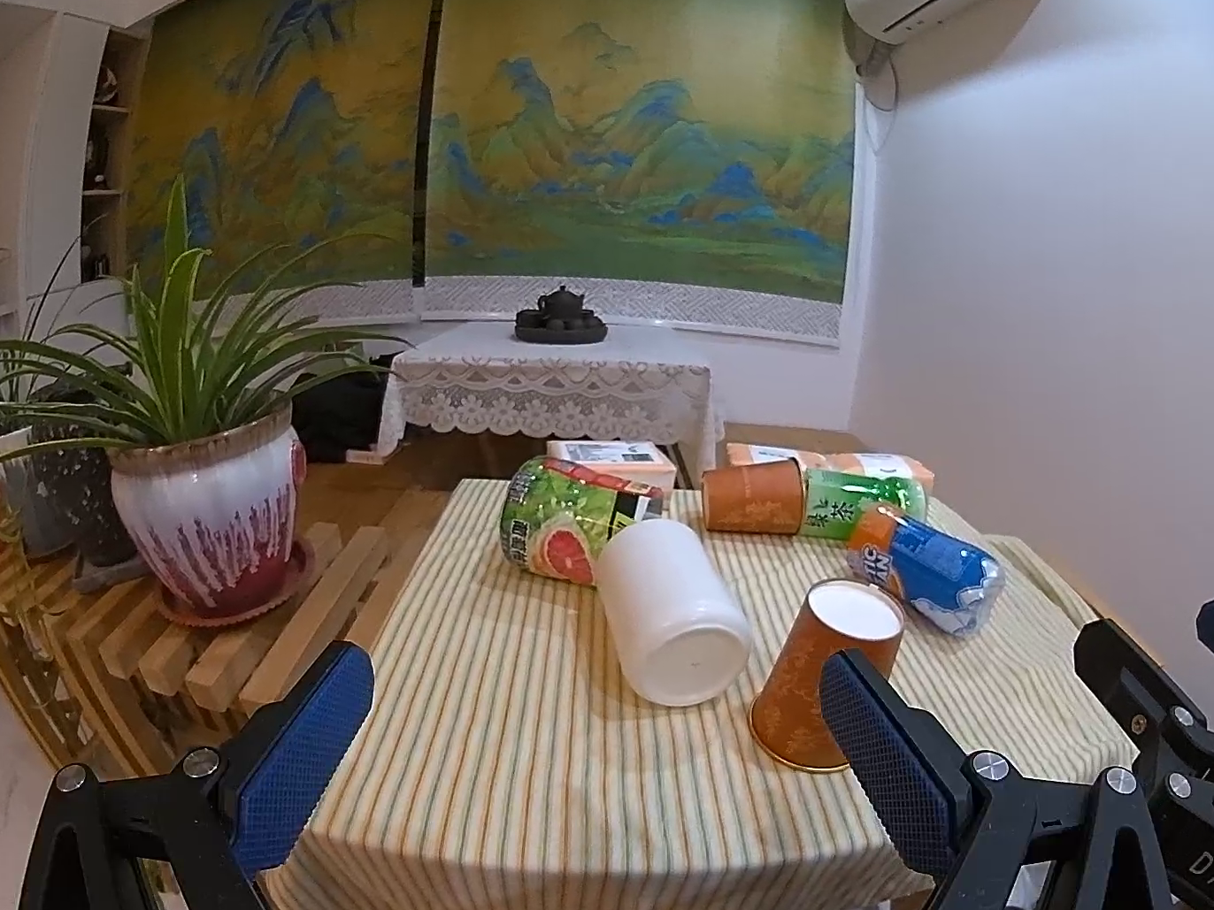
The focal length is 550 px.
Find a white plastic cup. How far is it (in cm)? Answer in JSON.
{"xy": [680, 634], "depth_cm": 26.0}
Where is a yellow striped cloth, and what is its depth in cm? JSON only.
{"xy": [508, 790], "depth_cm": 23.0}
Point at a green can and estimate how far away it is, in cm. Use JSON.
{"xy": [838, 494], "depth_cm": 46.3}
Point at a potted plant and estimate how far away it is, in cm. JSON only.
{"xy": [203, 483], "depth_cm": 28.3}
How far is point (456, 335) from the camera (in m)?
1.458
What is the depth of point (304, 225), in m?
1.613
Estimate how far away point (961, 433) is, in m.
1.227
